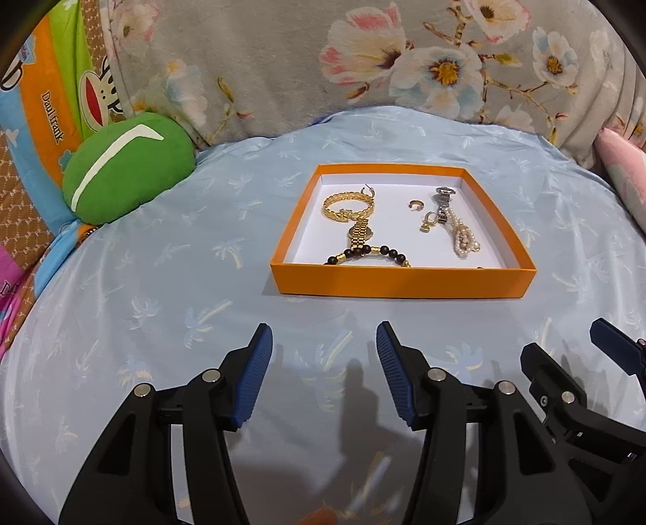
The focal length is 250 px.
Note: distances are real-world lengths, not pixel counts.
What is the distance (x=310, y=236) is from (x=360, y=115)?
361 mm

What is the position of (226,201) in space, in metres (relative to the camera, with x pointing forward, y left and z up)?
(0.342, 0.144, 0.090)

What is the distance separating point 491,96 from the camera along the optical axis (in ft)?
1.223

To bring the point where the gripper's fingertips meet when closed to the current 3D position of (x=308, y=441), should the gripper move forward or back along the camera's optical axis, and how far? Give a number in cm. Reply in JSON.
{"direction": "back", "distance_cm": 2.0}

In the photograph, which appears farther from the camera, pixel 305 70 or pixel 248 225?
pixel 305 70

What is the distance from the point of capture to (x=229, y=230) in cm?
28.2

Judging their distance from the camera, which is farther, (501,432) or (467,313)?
(467,313)

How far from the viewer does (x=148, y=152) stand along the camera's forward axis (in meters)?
0.415

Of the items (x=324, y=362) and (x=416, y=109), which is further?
(x=416, y=109)

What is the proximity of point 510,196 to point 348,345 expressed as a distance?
32.5 centimetres

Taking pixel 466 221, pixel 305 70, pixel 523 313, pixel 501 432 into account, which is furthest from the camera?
pixel 305 70

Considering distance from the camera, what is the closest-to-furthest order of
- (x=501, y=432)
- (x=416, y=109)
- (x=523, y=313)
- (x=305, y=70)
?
(x=501, y=432) < (x=523, y=313) < (x=305, y=70) < (x=416, y=109)

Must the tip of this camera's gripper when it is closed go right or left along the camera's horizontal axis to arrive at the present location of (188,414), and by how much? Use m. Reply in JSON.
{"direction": "left", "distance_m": 0.039}

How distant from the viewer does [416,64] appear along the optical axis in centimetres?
36.1

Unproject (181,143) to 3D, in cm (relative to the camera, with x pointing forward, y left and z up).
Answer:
(48.0, 34.1, 28.8)

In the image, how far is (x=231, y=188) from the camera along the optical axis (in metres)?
0.371

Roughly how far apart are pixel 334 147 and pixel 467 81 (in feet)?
1.139

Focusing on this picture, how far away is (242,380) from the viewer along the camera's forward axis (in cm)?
7.5

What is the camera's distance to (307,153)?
421 millimetres

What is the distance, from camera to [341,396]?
0.426 feet

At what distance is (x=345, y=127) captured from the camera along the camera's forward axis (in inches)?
17.75

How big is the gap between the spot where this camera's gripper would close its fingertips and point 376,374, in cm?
4.8

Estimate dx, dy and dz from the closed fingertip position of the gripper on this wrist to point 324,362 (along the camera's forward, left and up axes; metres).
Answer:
(0.018, -0.001, -0.029)

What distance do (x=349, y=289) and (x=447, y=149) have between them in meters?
0.362

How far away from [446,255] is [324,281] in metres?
0.121

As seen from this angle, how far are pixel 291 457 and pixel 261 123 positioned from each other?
1.958 ft

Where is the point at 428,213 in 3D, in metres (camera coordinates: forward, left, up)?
(0.259, -0.120, 0.056)
